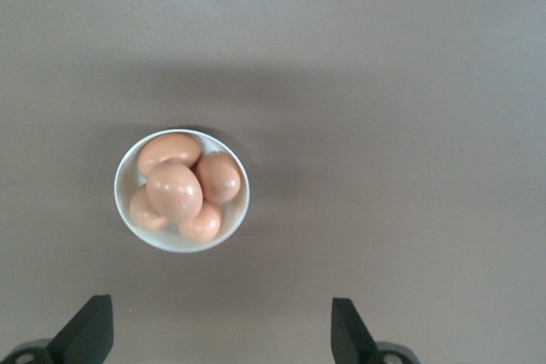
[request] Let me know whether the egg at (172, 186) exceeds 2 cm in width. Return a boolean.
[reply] true
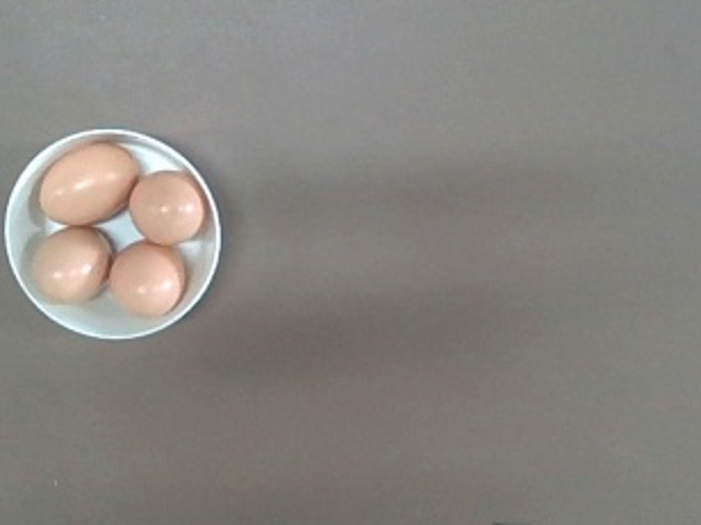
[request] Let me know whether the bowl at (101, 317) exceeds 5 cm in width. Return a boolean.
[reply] true
